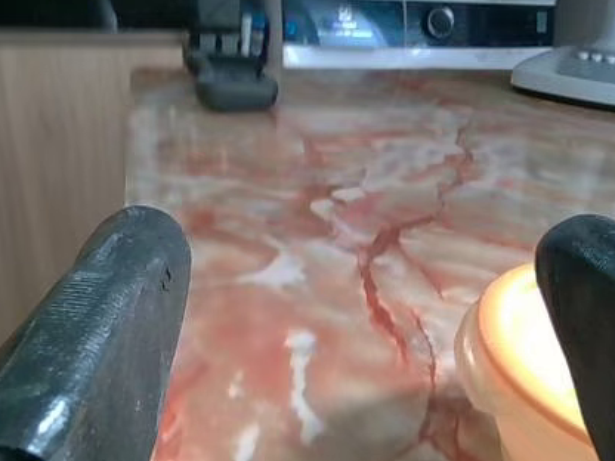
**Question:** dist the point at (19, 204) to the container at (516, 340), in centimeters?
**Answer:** That's roughly 96.2 cm.

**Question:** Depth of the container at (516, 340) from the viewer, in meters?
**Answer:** The depth is 0.199 m.

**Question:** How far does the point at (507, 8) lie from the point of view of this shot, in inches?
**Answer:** Roughly 40.1 in from the viewpoint.

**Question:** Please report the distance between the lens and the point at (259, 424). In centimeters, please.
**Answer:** Estimated at 23.4 cm.

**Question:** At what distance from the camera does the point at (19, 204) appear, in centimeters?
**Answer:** 99.1 cm from the camera.

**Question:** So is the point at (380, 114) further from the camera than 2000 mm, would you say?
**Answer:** nope

